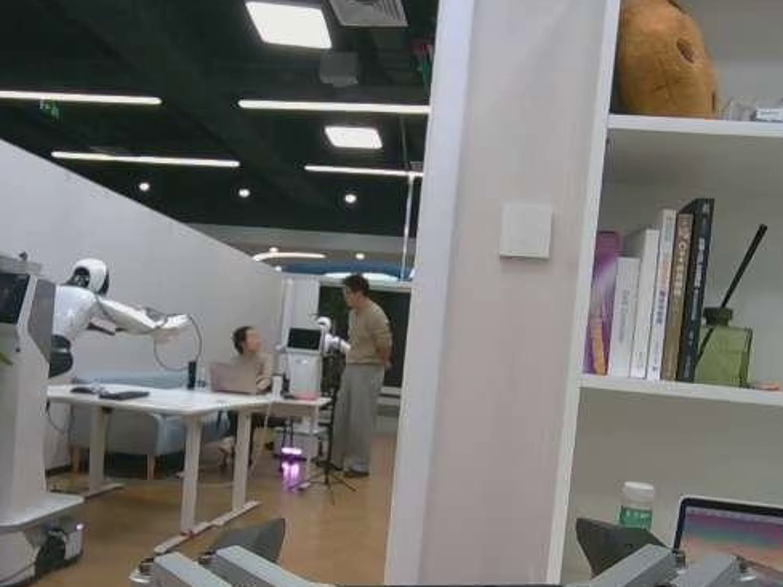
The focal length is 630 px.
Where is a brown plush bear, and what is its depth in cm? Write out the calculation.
Pixel: (665, 69)
Opposite edges: (617, 55), (708, 55)
Size in pixels = 708 - 617 = 91 px
Actual size ~ 12.2 cm
Distance = focal length * actual size / size in pixels = 630 * 12.2 / 91 = 84.5 cm
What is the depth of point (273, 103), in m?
6.097
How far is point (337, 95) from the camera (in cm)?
600.1
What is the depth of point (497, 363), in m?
1.106
